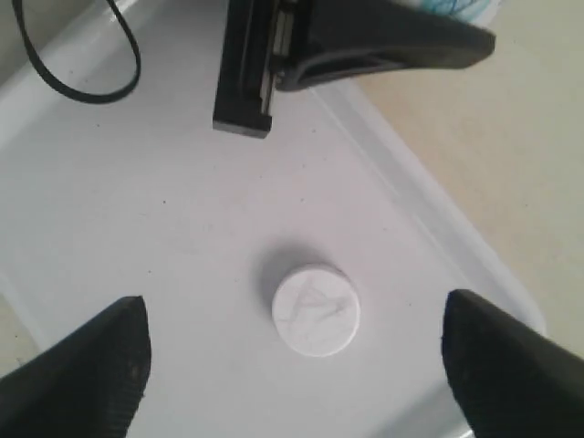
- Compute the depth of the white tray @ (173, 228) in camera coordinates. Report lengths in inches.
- 8.6 inches.
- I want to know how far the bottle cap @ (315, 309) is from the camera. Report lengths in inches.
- 8.0 inches.
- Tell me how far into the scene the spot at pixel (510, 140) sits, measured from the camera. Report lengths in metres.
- 0.203 metres.
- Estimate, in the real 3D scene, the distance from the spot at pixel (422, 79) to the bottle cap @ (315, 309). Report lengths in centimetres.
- 11.6 centimetres.
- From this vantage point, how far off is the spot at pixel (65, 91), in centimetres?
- 22.8 centimetres.
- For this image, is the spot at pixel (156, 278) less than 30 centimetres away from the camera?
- Yes.
